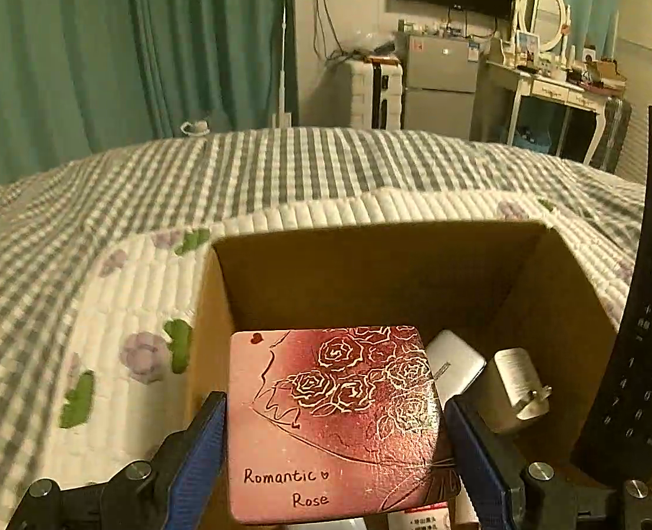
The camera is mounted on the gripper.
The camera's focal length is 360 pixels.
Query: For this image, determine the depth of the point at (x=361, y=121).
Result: It's roughly 171.8 centimeters from the lens.
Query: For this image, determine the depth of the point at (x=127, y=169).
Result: It's roughly 44.6 centimeters from the lens.
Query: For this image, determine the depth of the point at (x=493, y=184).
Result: It's roughly 43.1 centimeters from the lens.
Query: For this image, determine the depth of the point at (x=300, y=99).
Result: It's roughly 200.9 centimeters from the lens.
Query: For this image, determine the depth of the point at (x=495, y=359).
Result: It's roughly 20.7 centimeters from the lens.
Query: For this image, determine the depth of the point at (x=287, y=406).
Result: It's roughly 10.1 centimeters from the lens.
